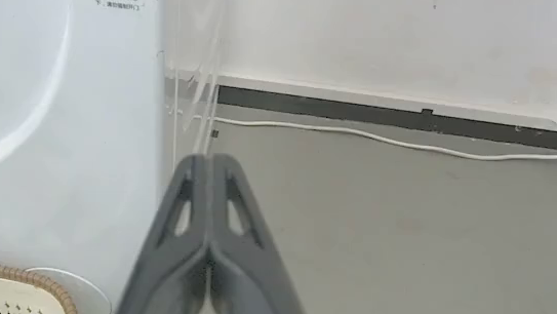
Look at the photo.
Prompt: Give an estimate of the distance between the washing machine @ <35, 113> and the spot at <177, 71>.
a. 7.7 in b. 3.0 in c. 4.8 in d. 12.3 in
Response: c.

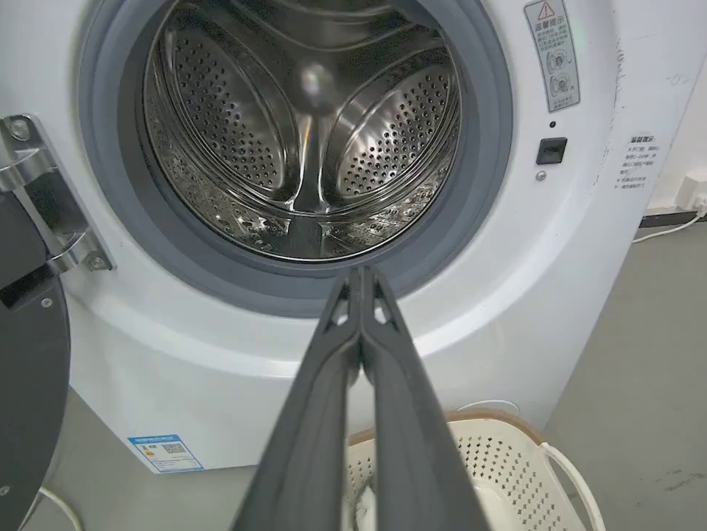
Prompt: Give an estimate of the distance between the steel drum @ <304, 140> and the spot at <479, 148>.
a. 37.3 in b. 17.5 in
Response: b.

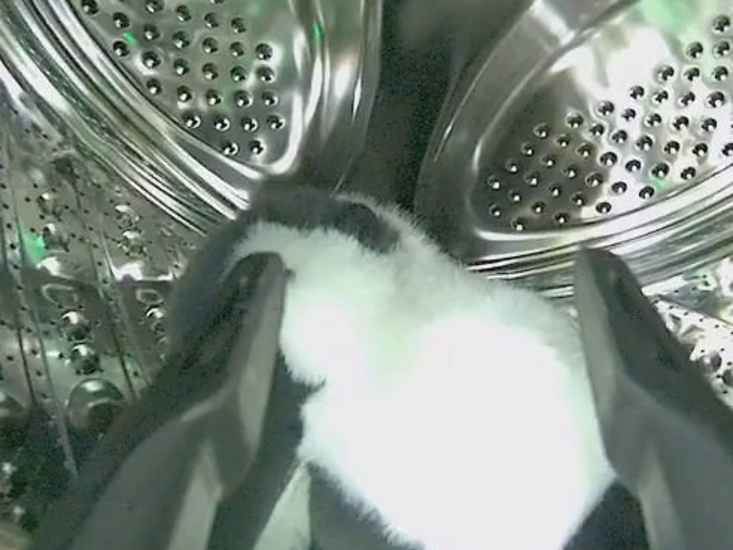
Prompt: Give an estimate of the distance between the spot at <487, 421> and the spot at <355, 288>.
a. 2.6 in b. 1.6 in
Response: a.

